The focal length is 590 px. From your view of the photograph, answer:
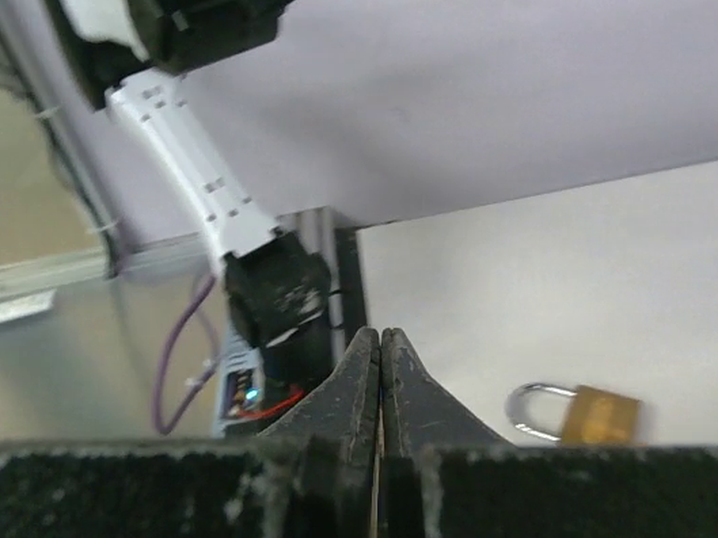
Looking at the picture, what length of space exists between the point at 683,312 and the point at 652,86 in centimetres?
36.7

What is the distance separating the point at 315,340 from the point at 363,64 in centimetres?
36.7

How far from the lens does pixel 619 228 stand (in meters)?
0.667

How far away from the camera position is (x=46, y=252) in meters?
0.871

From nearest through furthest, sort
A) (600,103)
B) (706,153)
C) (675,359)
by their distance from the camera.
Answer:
(675,359), (600,103), (706,153)

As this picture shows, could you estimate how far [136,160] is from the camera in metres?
0.758

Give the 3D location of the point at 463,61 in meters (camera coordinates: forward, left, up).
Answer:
(0.723, -0.131, 0.259)

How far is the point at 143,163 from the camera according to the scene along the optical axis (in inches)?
29.96

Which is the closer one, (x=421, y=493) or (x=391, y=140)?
(x=421, y=493)

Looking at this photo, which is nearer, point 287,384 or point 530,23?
point 287,384

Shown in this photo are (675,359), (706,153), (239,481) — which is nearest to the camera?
(239,481)

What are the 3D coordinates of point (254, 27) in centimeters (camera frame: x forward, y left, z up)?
(32.2, 5.7, 13.3)

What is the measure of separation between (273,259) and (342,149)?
13.18 inches

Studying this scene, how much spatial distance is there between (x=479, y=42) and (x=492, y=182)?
0.198 meters

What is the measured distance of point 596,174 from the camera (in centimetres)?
83.1

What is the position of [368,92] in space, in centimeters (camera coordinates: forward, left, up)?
(73.8, -1.3, 22.3)

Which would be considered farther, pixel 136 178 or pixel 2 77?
pixel 136 178

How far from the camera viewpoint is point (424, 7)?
26.85 inches

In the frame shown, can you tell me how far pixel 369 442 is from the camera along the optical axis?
3.26 inches

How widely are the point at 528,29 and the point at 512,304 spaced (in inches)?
13.79

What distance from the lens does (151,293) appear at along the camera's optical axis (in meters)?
0.744

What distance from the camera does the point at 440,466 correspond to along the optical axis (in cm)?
3.5

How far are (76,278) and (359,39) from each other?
48.8 cm
